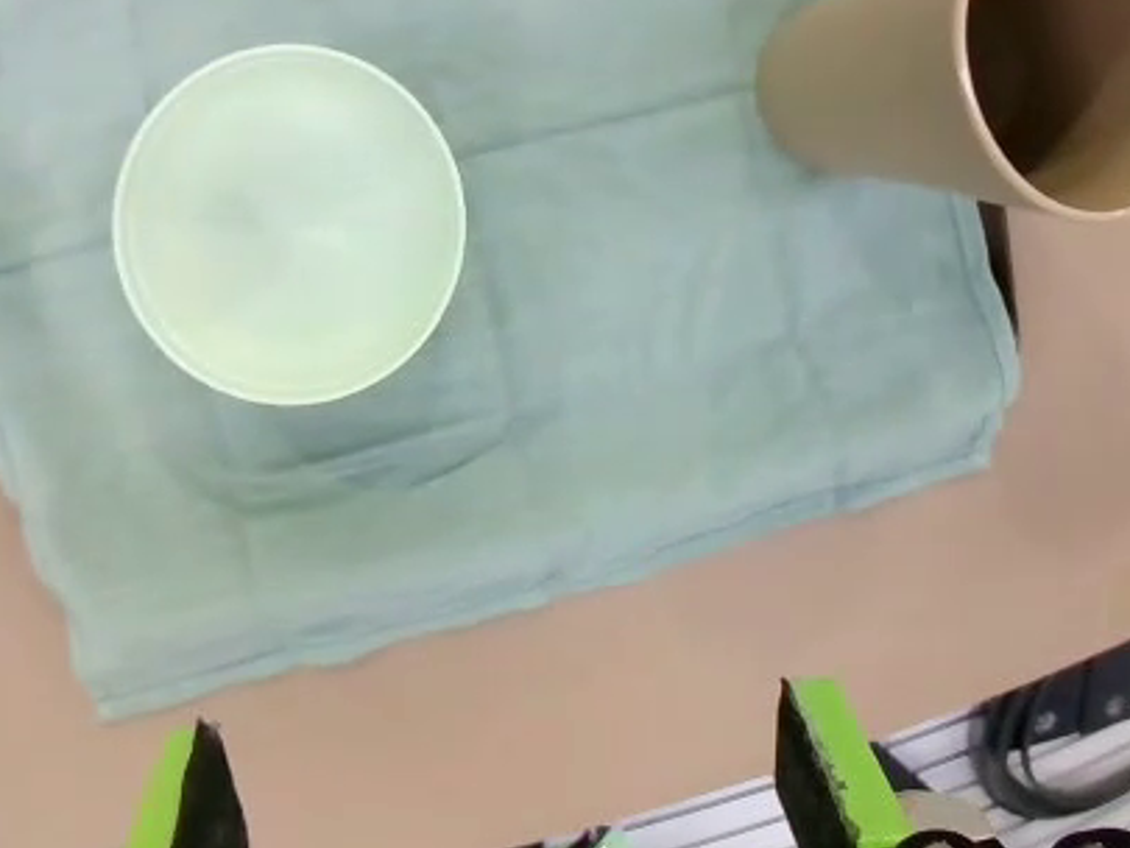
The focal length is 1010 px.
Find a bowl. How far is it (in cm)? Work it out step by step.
Location: (291, 221)
Edges: (288, 46), (288, 403)
Size in the image = 403 - 46 = 357 px
True size: about 11.6 cm
Distance = focal length * true size / size in the image = 1010 * 11.6 / 357 = 32.8 cm
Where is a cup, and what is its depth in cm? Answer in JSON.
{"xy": [1022, 68], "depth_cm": 31.1}
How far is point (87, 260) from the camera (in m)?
0.35
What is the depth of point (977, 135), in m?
0.22
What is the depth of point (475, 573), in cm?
38.4
